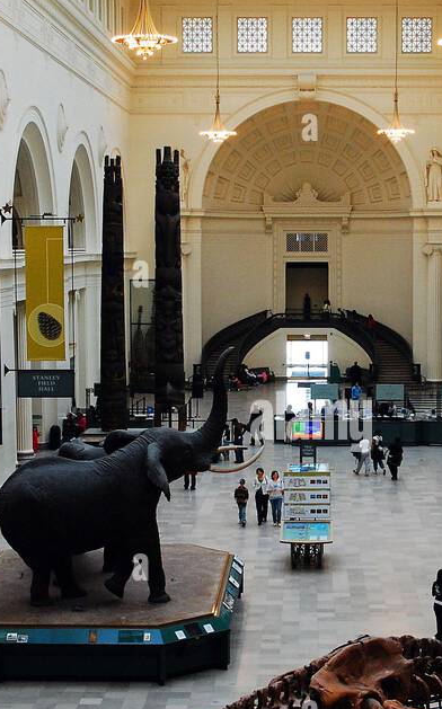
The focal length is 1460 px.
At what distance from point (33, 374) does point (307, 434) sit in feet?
23.4

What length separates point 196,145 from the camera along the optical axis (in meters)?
43.5

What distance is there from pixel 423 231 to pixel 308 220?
14.1 feet

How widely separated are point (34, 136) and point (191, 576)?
15281mm

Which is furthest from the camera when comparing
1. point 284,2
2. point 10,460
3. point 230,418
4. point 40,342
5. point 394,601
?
point 284,2

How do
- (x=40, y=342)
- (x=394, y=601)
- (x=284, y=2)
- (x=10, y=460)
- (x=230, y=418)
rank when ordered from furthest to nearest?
(x=284, y=2)
(x=230, y=418)
(x=10, y=460)
(x=40, y=342)
(x=394, y=601)

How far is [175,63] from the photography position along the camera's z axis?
142ft

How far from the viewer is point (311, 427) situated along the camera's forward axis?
2668cm

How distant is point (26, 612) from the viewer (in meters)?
15.4

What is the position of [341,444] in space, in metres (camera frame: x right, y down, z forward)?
(2.81, 2.11, 34.05)

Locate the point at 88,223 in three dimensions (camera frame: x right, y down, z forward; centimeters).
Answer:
(-332, -326, 3736)

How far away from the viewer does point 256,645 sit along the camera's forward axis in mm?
16184

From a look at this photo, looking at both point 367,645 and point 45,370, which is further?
point 45,370

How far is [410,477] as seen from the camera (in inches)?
1137

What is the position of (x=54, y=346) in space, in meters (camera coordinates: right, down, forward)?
(-2.48, -0.11, 22.08)

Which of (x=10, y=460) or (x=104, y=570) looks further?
(x=10, y=460)

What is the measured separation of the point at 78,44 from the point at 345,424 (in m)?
10.8

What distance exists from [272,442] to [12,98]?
34.7 ft

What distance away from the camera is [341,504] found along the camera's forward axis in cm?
2563

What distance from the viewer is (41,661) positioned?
1497 centimetres

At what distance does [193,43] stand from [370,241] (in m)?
8.26

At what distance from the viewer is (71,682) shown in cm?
1490

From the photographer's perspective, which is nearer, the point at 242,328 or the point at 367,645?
the point at 367,645
